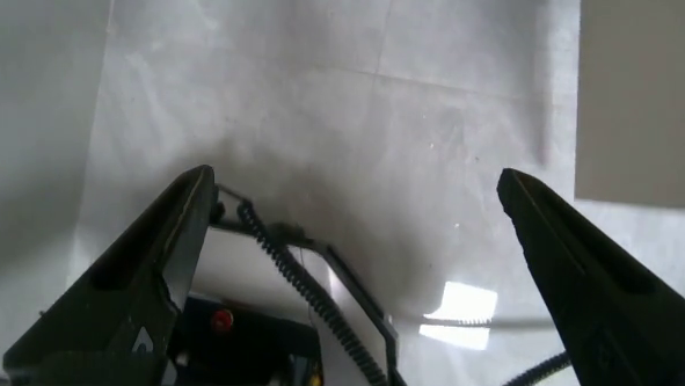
Which lies at a shorter distance from the camera: the point at [218, 329] or the point at [524, 126]?
point at [218, 329]
Which lies at a shorter distance from the camera: the point at [410, 221] or the point at [90, 230]?
point at [410, 221]
Is the separation between the point at [374, 128] and the camera under 33 cm?
Nope.
How far from the camera would you say the point at [268, 63] is? Answer in cm.
75.9
